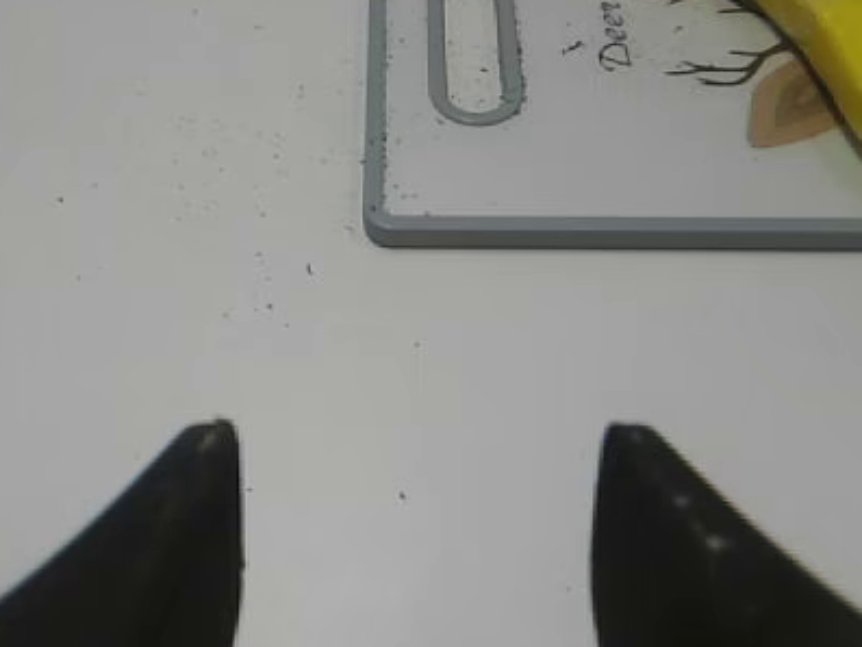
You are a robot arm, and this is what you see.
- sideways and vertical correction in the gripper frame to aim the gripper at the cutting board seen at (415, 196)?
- 0.3 centimetres to the right and 6.8 centimetres down
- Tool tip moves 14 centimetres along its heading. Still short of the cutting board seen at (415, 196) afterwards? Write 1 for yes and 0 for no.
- 1
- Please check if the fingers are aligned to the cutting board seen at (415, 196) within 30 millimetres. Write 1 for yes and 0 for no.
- 0
